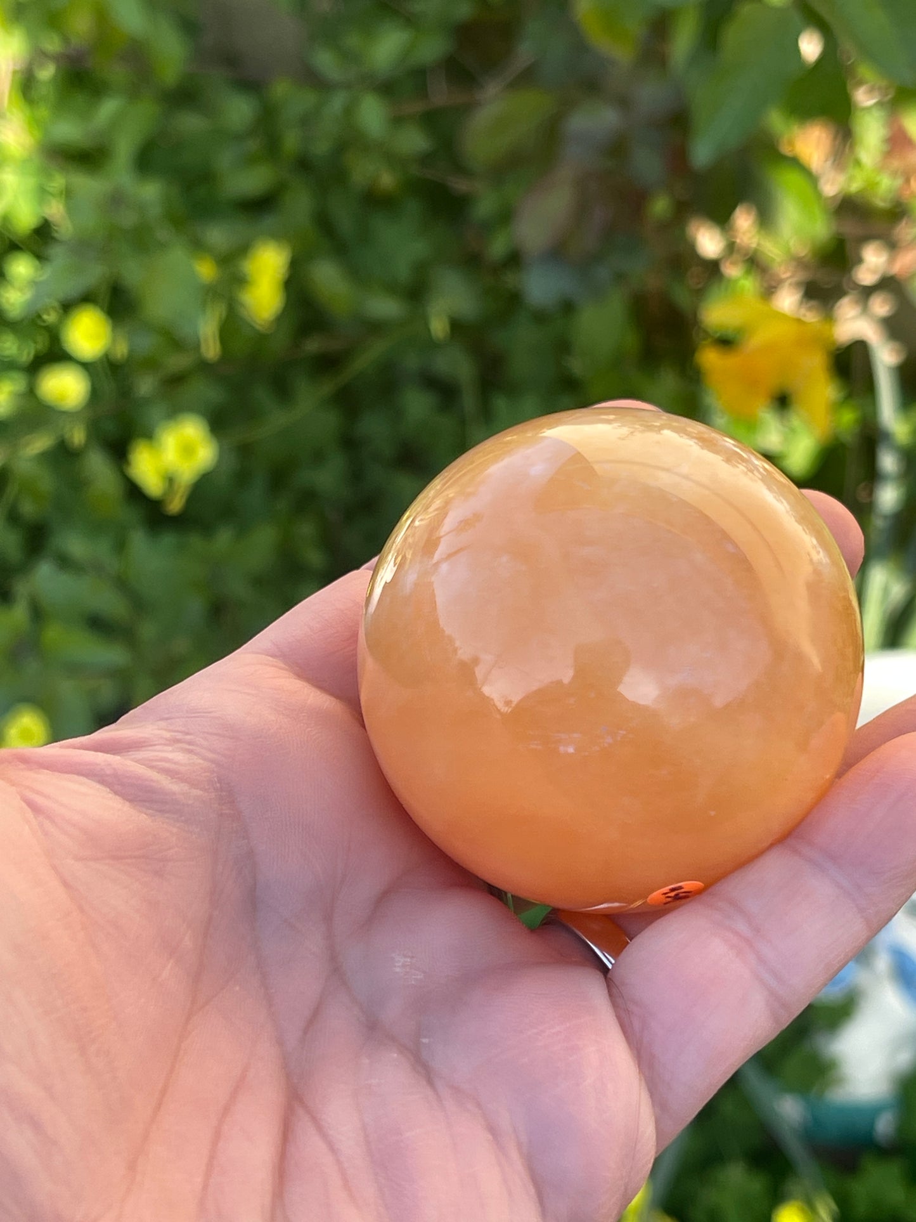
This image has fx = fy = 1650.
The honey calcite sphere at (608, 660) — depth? 205 mm
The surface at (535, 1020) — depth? 212 mm
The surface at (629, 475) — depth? 213 mm
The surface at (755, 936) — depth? 215 mm
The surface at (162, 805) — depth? 226 mm
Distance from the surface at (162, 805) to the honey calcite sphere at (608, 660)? 66 mm
